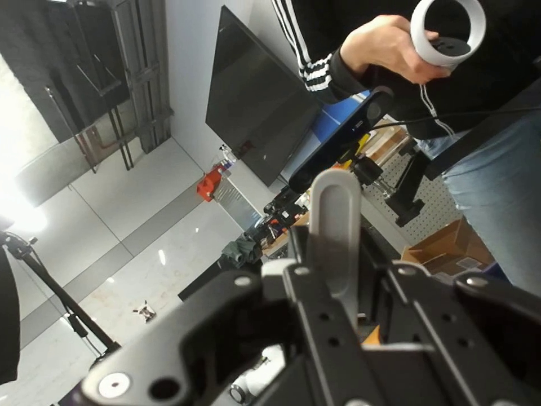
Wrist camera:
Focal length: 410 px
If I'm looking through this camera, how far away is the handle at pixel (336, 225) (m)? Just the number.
0.16

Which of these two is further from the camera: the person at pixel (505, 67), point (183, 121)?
point (183, 121)

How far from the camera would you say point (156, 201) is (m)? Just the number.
5.49

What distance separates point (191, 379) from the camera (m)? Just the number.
0.09

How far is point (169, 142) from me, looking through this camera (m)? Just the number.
5.77

